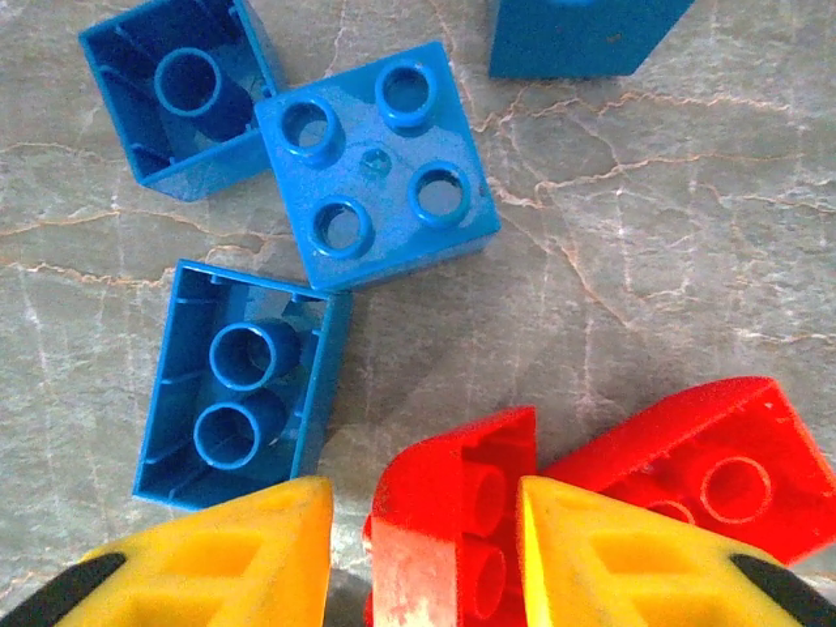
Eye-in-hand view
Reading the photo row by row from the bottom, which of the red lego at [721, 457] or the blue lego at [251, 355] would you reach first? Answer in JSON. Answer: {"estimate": "the red lego"}
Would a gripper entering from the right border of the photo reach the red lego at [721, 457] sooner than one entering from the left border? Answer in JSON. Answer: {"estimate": "yes"}
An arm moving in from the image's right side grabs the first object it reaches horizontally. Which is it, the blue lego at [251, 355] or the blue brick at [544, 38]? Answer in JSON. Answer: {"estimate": "the blue brick"}
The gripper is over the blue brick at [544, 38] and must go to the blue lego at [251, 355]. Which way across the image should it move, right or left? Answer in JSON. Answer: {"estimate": "left"}
